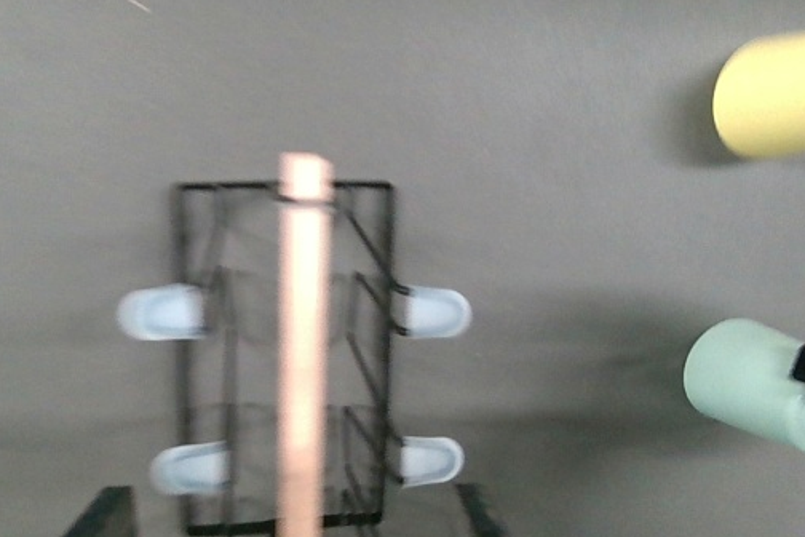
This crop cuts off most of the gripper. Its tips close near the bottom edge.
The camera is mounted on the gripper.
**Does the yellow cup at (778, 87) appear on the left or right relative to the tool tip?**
In this image, the yellow cup at (778, 87) sits on the gripper's right.

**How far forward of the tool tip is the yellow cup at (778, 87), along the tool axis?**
The forward offset of the yellow cup at (778, 87) from the gripper's fingertips along the gripper's axis is 216 millimeters.

